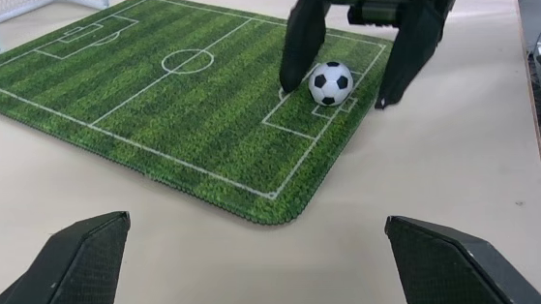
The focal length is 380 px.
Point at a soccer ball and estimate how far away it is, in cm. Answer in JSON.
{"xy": [331, 81], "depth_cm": 19.2}
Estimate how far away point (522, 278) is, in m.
0.066
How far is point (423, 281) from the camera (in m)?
0.085
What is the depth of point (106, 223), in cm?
8.9
